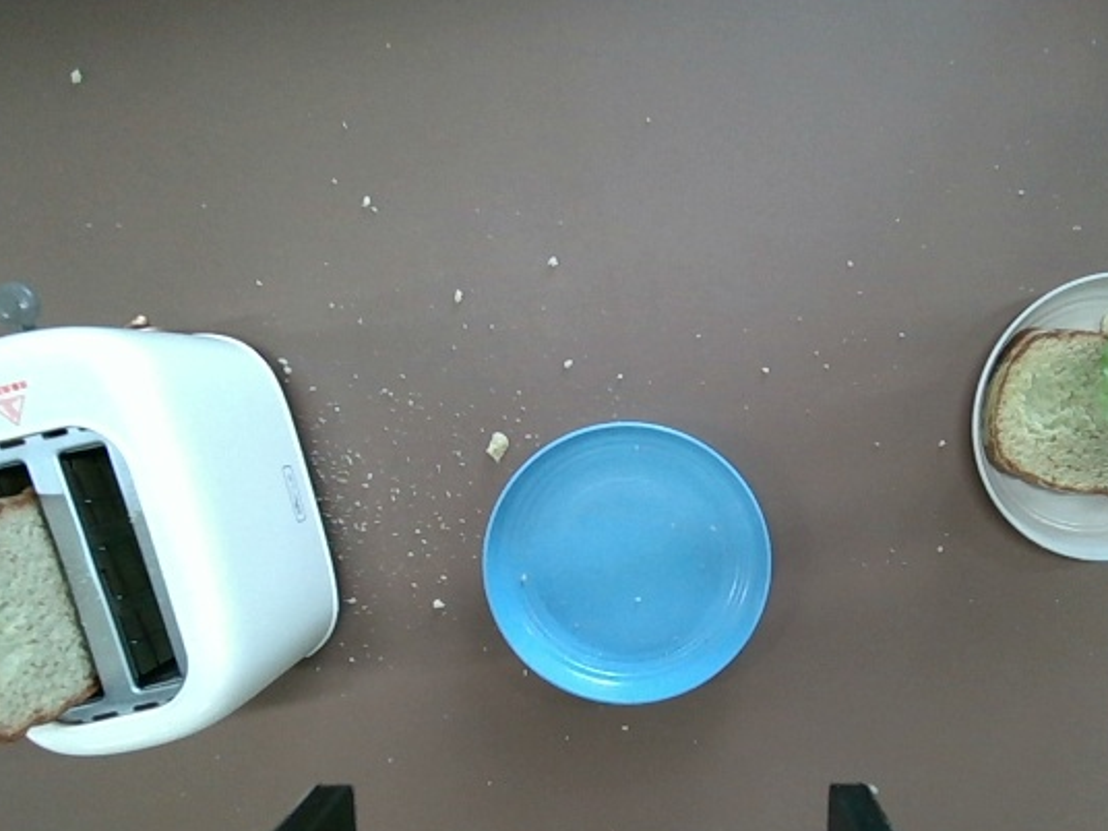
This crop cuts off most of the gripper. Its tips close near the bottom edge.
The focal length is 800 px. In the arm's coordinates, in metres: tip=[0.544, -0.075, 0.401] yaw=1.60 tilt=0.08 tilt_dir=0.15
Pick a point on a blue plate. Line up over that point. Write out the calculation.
Blue plate: pixel (627, 550)
Going straight down, the gripper lands at: (625, 494)
Gap right in the picture ≈ 0.000 m
Gap up in the picture ≈ -0.041 m
Picture right, in the arm's axes = (cos(yaw), sin(yaw)) = (cos(1.60), sin(1.60)) = (-0.029, 1.000)
Picture up, in the arm's axes = (-sin(yaw), cos(yaw)) = (-1.000, -0.029)
Move = gap right × picture right + gap up × picture up = 0.000 × (-0.029, 1.000) + (-0.041) × (-1.000, -0.029) = (0.041, 0.001) m
Target = tip + move = (0.544, -0.075) + (0.041, 0.001) = (0.585, -0.074) m
Length of the move = √(0.041² + 0.001²) = 0.041 m
Already lined up (within 0.02 m)? 0.041 ≥ 0.02, so no
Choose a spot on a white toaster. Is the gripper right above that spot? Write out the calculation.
White toaster: pixel (154, 443)
Going straight down, the gripper lands at: (625, 494)
Gap right in the picture ≈ -0.232 m
Gap up in the picture ≈ 0.055 m
Picture right, in the arm's axes = (cos(yaw), sin(yaw)) = (cos(1.60), sin(1.60)) = (-0.029, 1.000)
Picture up, in the arm's axes = (-sin(yaw), cos(yaw)) = (-1.000, -0.029)
Move = gap right × picture right + gap up × picture up = -0.232 × (-0.029, 1.000) + 0.055 × (-1.000, -0.029) = (-0.048, -0.234) m
Target = tip + move = (0.544, -0.075) + (-0.048, -0.234) = (0.496, -0.309) m
Length of the move = √((-0.048)² + (-0.234)²) = 0.239 m
Lined up (within 0.02 m)? 0.239 ≥ 0.02, so no
